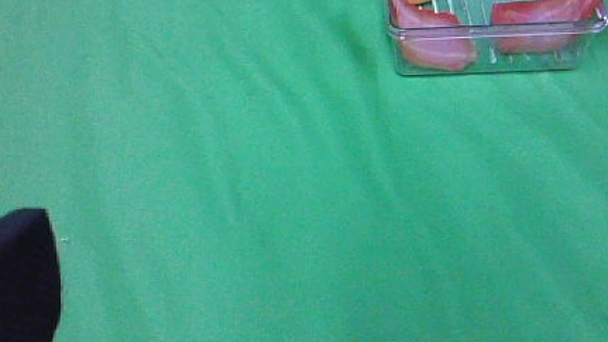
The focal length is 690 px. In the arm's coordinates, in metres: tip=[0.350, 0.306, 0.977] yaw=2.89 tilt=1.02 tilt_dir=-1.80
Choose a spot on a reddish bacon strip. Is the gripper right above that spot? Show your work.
Reddish bacon strip: at (450, 54)
Spot straight below the gripper: below the image
Error right in the image ≈ 0.068 m
Error up in the image ≈ 0.229 m
Image right, in the arm's axes = (cos(yaw), sin(yaw)) = (cos(2.89), sin(2.89)) = (-0.969, 0.249)
Image up, in the arm's axes = (-sin(yaw), cos(yaw)) = (-0.249, -0.969)
Move = error right × image right + error up × image up = 0.068 × (-0.969, 0.249) + 0.229 × (-0.249, -0.969) = (-0.123, -0.205) m
Target = tip + move = (0.350, 0.306) + (-0.123, -0.205) = (0.227, 0.101) m
Distance to move = √((-0.123)² + (-0.205)²) = 0.239 m
Lined up (within 0.02 m)? 0.239 ≥ 0.02, so no
